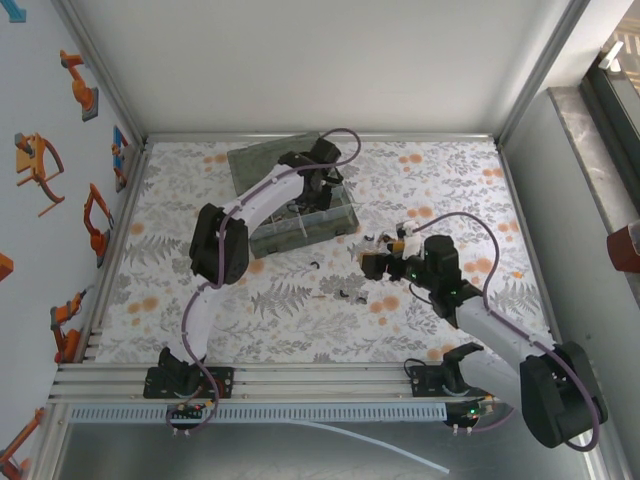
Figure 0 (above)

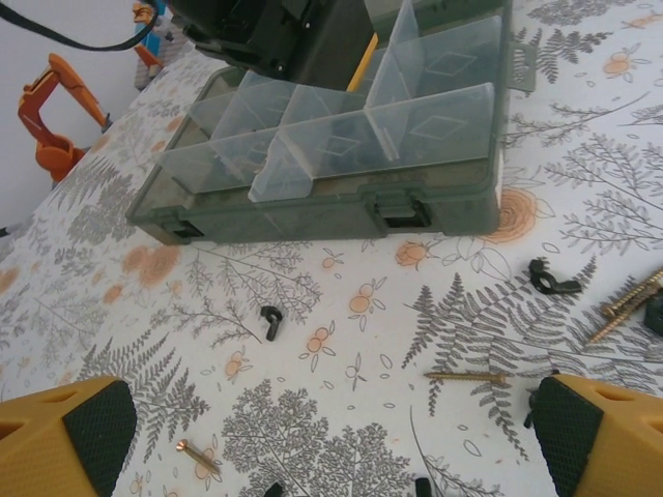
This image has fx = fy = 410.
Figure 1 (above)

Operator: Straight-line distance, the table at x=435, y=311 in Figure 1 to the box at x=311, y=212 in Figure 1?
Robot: 9.7 centimeters.
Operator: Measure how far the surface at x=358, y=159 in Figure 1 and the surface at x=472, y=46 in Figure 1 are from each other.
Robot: 10.5 centimeters.
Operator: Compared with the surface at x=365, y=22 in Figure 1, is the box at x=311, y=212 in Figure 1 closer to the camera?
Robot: Nope.
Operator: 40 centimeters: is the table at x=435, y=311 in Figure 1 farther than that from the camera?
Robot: Nope.
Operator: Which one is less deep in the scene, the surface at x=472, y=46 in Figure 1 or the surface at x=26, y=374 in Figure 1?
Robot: The surface at x=472, y=46 in Figure 1.
